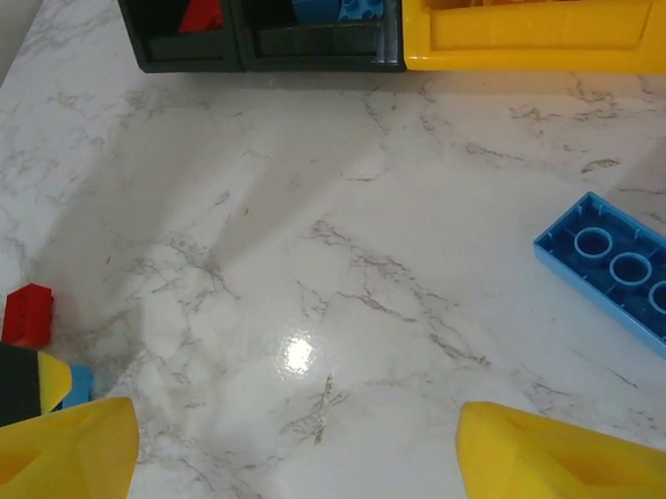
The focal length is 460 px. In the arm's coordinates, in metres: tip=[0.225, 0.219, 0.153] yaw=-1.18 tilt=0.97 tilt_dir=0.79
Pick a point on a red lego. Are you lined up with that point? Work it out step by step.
Red lego: pixel (28, 313)
Going straight down, the gripper lands at: (451, 443)
Gap right in the image ≈ -0.307 m
Gap up in the image ≈ 0.096 m
Image right, in the arm's axes = (cos(yaw), sin(yaw)) = (cos(-1.18), sin(-1.18)) = (0.381, -0.925)
Image up, in the arm's axes = (-sin(yaw), cos(yaw)) = (0.925, 0.381)
Move = gap right * image right + gap up * image up = -0.307 * (0.381, -0.925) + 0.096 * (0.925, 0.381) = (-0.028, 0.321) m
Goal = tip + move = (0.225, 0.219) + (-0.028, 0.321) = (0.197, 0.540) m
Distance to move = sqrt((-0.028)^2 + 0.321^2) = 0.322 m
Lined up (within 0.02 m)? 0.322 >= 0.02, so no
